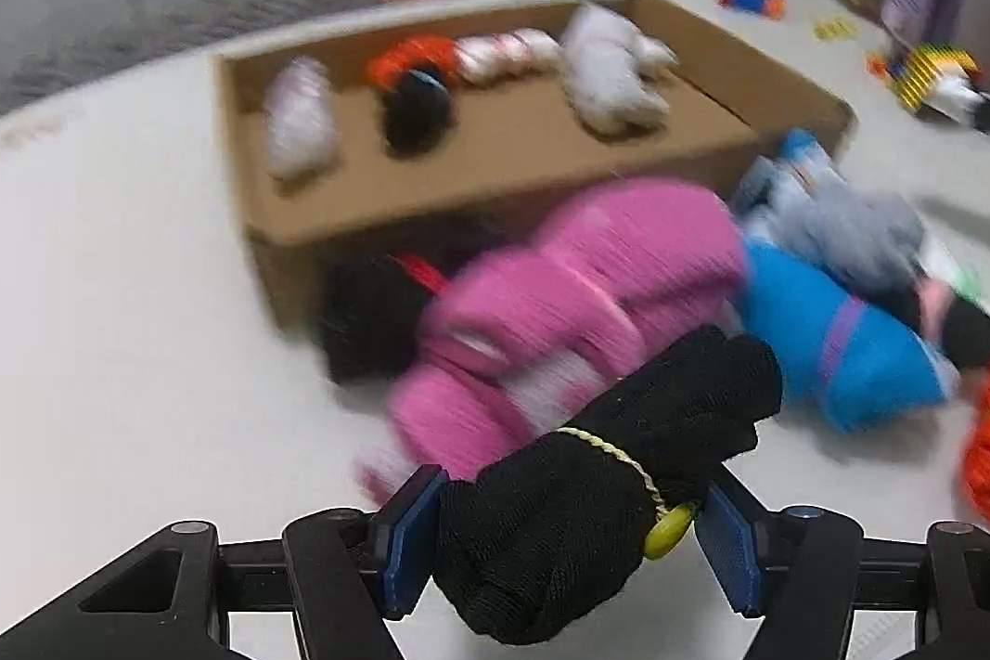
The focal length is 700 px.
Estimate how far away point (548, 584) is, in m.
0.12
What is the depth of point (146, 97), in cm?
43.4
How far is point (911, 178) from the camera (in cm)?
40.8
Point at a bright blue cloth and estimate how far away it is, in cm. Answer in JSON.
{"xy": [886, 372], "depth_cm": 22.3}
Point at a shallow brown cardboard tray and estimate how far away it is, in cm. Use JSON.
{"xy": [515, 150], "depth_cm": 37.7}
